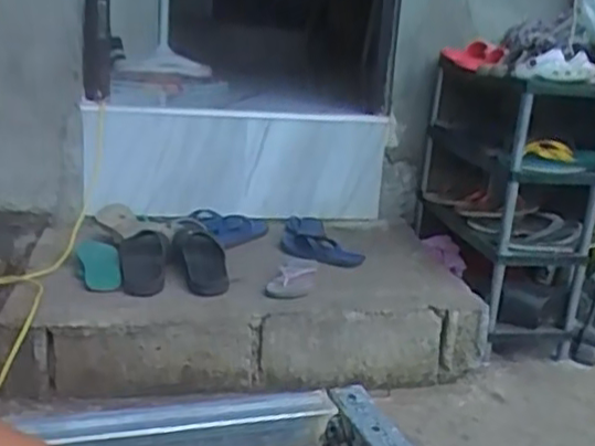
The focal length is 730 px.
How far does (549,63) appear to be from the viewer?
56.83 inches

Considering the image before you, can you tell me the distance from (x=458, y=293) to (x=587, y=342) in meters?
0.396

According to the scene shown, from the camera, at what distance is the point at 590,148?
5.310ft

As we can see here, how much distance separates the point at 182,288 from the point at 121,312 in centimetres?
16.5

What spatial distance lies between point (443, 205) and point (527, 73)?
0.591 m

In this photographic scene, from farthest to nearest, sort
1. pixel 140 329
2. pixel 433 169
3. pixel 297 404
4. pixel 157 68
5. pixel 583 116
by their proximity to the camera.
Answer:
pixel 157 68 → pixel 433 169 → pixel 583 116 → pixel 140 329 → pixel 297 404

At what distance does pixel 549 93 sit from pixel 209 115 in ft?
2.490

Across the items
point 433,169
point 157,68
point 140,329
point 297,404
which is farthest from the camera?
point 157,68

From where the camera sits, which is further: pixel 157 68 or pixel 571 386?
pixel 157 68

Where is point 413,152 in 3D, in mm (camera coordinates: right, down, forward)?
(309, -187, 1956)

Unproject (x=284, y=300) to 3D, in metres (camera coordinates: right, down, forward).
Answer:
(-0.027, 0.157, 1.474)

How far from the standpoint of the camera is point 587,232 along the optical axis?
62.95 inches

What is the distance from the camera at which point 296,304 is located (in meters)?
1.464

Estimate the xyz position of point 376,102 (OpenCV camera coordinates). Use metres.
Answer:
(0.205, -0.312, 1.894)

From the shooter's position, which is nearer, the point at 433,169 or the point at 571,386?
the point at 571,386

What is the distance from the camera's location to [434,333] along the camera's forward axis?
59.90 inches

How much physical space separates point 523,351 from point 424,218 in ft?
1.617

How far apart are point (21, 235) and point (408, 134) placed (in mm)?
1024

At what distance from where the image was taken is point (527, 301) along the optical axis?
163.7 cm

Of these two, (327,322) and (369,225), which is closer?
(327,322)

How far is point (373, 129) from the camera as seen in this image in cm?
189.6

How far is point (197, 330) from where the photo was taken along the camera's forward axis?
1.387m

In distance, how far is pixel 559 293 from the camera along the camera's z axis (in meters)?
1.651
